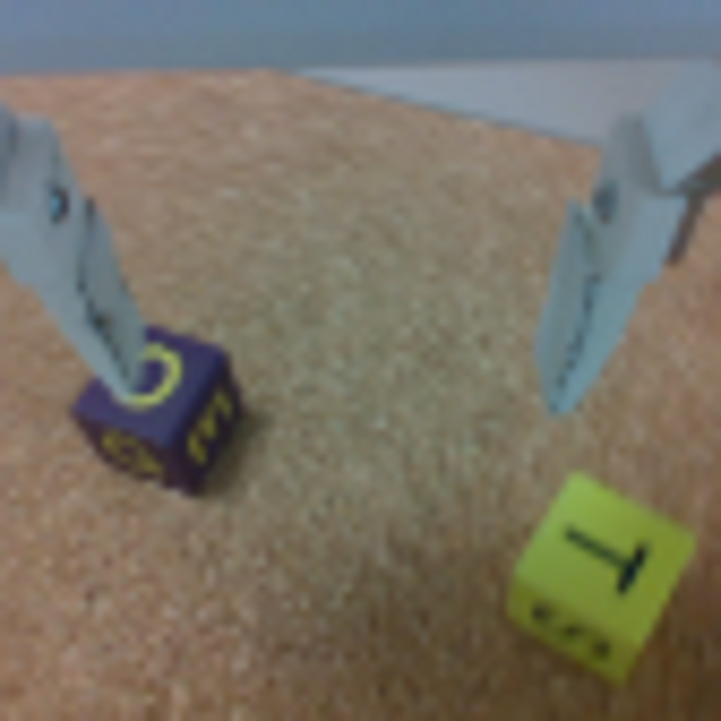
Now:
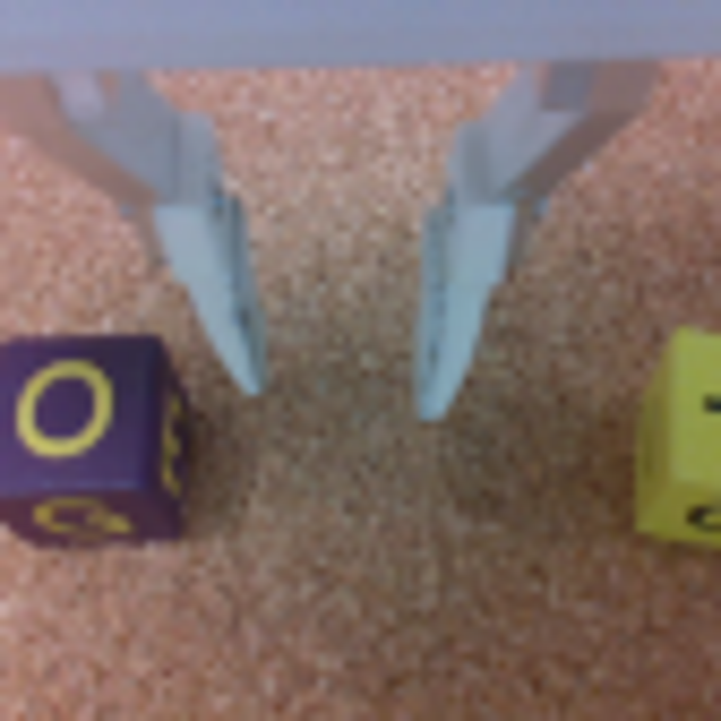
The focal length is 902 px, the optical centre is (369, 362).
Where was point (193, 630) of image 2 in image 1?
[174, 558]
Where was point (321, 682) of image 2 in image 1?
[235, 627]
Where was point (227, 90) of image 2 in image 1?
[373, 193]
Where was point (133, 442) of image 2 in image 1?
[174, 413]
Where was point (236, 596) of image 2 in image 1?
[211, 547]
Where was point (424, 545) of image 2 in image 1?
[353, 565]
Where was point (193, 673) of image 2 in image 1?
[161, 588]
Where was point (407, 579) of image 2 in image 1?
[329, 583]
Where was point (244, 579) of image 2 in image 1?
[223, 538]
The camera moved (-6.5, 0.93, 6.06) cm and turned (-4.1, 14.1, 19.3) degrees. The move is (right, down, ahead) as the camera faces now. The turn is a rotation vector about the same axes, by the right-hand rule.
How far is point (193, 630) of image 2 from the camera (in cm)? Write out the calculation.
Same point in image 1: (174, 558)
Lens distortion: small
With the camera's turn undone = (174, 558) rotated by (4.1, -14.1, -19.3) degrees = (6, 600)
Shift in x = 6 − 193 = -187 px
Pixels from centre = 6 − 369 = -363 px
Depth = (focal length × move right − pixels from centre × move ahead) ÷ shift = (902 × (-6.5) − (-363) × 6.06) ÷ (-187) = (-5863 − (-2199.78)) ÷ (-187) = -3663.22 ÷ (-187) = 19.6 cm
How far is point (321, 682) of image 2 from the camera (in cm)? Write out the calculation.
Same point in image 1: (235, 627)
Lens distortion: small
With the camera's turn undone = (235, 627) rotated by (4.1, -14.1, -19.3) degrees = (95, 640)
Shift in x = 95 − 321 = -226 px
Pixels from centre = 95 − 369 = -274 px
Depth = (focal length × move right − pixels from centre × move ahead) ÷ shift = (902 × (-6.5) − (-274) × 6.06) ÷ (-226) = (-5863 − (-1660.44)) ÷ (-226) = -4202.56 ÷ (-226) = 18.6 cm
